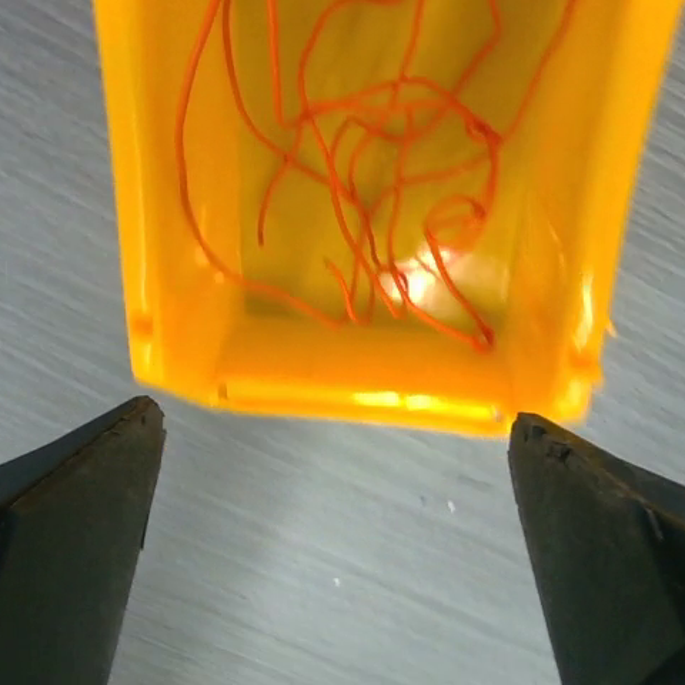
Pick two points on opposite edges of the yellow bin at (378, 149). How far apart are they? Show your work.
Real span ≈ 11.9 cm
Edges: (119, 217), (625, 217)
Span in the image = 625 − 119 = 506 px
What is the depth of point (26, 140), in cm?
22.2
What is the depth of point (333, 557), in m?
0.297
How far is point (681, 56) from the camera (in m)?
0.188
